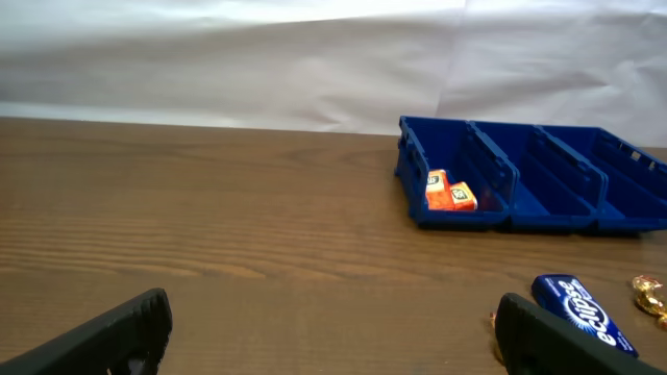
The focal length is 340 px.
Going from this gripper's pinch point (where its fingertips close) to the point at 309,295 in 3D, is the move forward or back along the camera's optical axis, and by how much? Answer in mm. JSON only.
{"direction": "forward", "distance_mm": 211}

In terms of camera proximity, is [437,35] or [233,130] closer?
[437,35]

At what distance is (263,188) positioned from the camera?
45.2cm

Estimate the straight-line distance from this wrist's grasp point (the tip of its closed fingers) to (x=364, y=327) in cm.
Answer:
20.5

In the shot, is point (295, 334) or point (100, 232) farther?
point (100, 232)

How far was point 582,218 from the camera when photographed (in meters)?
0.373

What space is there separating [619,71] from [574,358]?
0.703 m

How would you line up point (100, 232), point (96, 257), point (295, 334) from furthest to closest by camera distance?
point (100, 232) → point (96, 257) → point (295, 334)

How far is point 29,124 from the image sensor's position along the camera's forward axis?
573mm

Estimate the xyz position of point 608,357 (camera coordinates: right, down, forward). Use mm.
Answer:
(52, 31, 62)

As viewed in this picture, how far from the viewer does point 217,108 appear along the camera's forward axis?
0.590 m

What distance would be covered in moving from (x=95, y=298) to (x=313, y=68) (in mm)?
431

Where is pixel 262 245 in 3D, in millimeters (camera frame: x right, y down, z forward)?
(-68, 60, 359)

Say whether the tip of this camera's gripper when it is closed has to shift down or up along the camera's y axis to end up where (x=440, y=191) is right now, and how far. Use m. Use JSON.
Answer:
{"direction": "up", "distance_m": 0.032}

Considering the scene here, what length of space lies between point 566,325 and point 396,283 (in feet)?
0.848

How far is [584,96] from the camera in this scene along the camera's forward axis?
0.581 metres

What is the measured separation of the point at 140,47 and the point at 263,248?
1.356 ft

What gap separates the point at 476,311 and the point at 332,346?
5.33 inches

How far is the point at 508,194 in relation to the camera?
1.202 ft

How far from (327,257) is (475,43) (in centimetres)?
41.9

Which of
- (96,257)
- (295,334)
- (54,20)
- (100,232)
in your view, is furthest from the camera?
(54,20)

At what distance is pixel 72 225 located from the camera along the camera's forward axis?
36.7cm

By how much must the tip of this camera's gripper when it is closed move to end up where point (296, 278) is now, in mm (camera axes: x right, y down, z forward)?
(-29, 51, 227)

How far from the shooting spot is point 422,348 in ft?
0.883

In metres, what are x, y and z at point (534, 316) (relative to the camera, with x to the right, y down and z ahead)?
(0.048, 0.029, 0.077)

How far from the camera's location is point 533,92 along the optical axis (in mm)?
573
